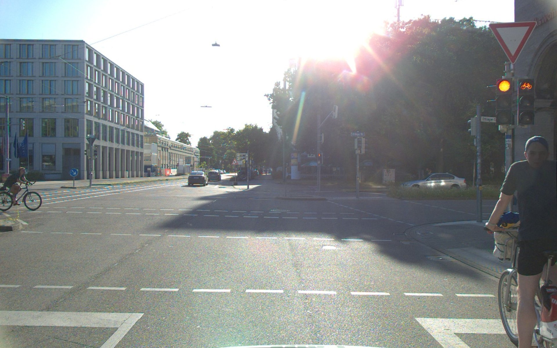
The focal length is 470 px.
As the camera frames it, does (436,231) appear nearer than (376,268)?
No

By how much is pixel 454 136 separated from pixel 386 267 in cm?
3788

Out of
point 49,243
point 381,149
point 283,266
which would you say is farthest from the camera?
point 381,149

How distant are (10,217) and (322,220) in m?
9.86

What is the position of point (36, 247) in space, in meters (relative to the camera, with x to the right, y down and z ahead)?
(-4.87, 1.43, 9.28)

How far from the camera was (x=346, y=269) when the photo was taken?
25.5ft

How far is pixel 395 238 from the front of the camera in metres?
11.5

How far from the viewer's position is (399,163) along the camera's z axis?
241 feet

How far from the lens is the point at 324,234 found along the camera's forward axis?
12.1m

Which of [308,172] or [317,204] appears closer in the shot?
[317,204]

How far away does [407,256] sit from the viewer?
29.9 feet

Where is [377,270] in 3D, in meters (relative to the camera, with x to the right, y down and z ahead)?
(1.57, 1.58, 7.81)

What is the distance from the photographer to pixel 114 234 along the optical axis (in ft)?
36.8

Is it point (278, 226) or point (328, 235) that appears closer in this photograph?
point (328, 235)

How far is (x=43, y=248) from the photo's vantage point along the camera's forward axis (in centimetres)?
908

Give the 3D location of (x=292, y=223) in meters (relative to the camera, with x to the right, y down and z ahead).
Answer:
(0.29, 1.54, 14.40)

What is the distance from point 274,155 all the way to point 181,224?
5950cm

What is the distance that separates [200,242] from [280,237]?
2109 millimetres

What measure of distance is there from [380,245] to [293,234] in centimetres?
245

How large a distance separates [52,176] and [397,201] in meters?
69.4

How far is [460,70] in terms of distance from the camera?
4383 centimetres

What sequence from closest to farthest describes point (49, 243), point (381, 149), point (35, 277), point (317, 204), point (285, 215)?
point (35, 277) → point (49, 243) → point (285, 215) → point (317, 204) → point (381, 149)

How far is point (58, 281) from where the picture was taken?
6559mm
